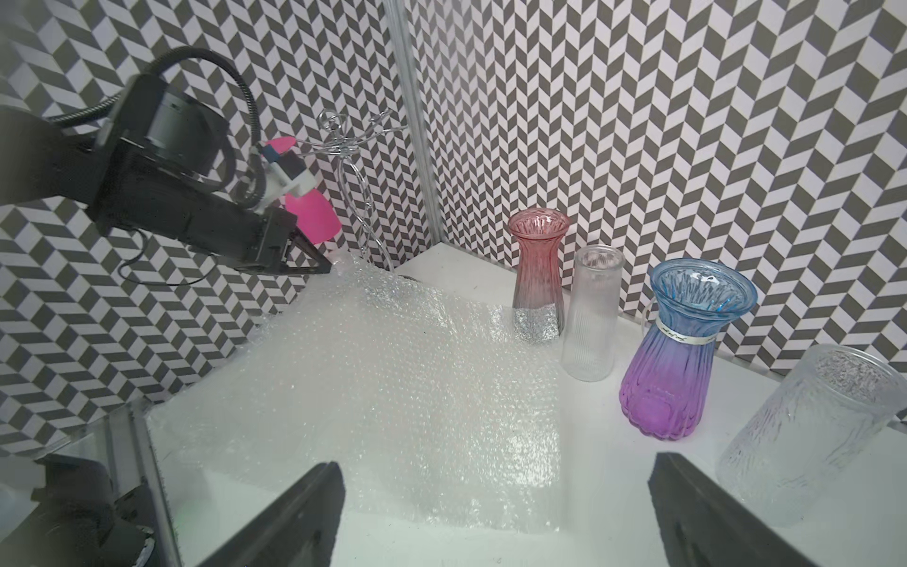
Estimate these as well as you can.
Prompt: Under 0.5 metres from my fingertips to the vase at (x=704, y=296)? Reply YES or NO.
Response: YES

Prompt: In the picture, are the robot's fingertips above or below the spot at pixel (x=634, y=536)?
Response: above

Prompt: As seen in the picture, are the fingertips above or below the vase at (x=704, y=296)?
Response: below

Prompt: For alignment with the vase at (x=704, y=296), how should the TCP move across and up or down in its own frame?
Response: right: 0.260 metres, then down: 0.073 metres

